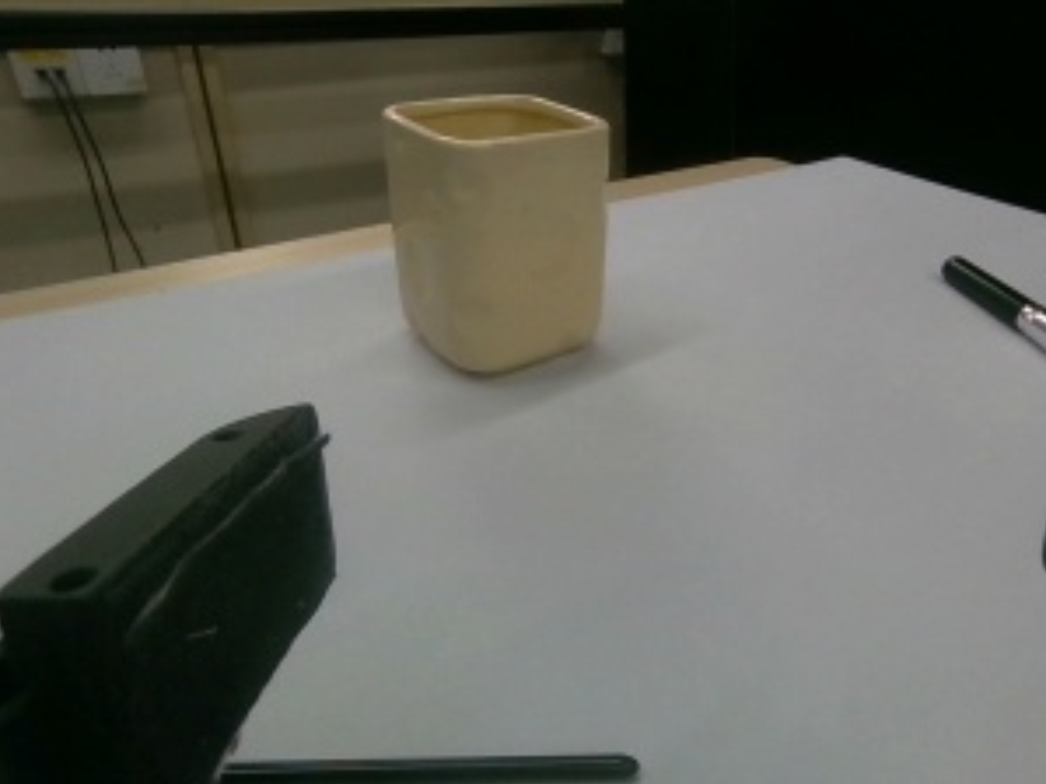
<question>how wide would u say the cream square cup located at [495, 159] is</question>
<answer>Maybe 9.3 centimeters.</answer>
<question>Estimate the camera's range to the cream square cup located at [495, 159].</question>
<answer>It's roughly 29.5 centimeters from the lens.</answer>
